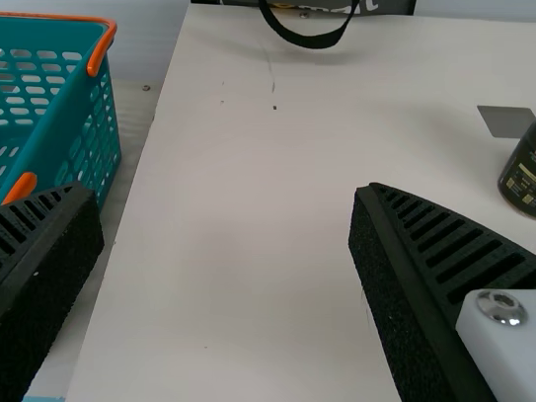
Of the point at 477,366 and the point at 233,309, the point at 233,309 is lower.
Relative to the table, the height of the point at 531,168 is 2 inches.
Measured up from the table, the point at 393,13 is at 0 inches.
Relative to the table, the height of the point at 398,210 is 8 inches.
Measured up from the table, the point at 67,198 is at 7 inches.
